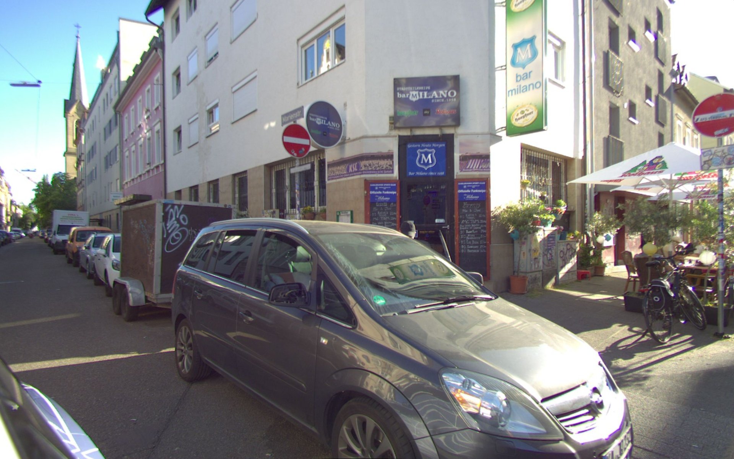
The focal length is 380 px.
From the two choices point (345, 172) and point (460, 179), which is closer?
point (460, 179)

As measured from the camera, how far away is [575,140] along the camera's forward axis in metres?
10.9

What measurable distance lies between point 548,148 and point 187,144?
15012mm

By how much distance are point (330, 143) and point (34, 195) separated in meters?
85.8

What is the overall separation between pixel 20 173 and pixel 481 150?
5564 centimetres

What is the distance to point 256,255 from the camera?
303 centimetres

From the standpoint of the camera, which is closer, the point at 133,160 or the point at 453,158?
the point at 453,158

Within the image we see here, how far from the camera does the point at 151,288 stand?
6.19m

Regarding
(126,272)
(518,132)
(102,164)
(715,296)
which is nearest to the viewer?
(715,296)

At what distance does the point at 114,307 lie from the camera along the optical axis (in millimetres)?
7151

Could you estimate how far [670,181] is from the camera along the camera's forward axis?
9679 millimetres

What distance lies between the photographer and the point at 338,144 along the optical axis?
28.4 feet

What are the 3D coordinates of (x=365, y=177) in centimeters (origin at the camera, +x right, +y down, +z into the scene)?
(9, -105, 807)

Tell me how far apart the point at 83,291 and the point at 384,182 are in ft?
28.5

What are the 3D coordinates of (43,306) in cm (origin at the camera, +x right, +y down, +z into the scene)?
(-681, 163, 816)

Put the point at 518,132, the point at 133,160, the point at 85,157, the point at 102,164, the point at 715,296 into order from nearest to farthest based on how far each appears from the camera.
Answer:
the point at 715,296 → the point at 518,132 → the point at 133,160 → the point at 102,164 → the point at 85,157

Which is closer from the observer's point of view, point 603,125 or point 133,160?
point 603,125

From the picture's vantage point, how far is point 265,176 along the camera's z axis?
1171 cm

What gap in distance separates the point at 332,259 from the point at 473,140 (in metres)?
5.23

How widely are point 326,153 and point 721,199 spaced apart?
43.0ft

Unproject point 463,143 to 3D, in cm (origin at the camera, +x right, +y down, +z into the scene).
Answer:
(211, -170, 787)

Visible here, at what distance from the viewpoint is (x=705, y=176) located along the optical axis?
29.3 ft

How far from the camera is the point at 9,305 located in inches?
330
